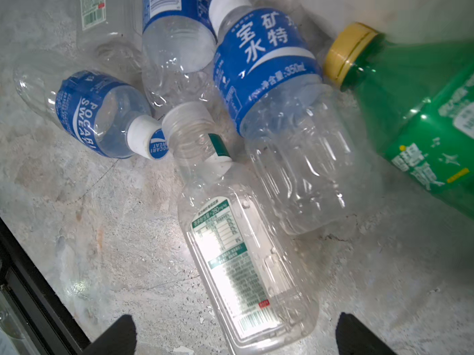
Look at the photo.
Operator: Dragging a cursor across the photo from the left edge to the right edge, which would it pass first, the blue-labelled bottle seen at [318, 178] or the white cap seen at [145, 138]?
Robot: The white cap.
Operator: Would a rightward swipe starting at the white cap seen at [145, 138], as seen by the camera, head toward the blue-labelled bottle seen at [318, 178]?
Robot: Yes.
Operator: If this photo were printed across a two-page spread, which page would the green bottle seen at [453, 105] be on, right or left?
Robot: Right.
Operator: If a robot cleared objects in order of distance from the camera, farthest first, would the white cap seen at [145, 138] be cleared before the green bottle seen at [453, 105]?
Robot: Yes.
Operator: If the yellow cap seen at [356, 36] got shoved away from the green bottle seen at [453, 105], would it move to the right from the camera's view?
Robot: No.
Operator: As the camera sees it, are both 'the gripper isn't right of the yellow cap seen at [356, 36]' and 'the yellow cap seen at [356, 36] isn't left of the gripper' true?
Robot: Yes.
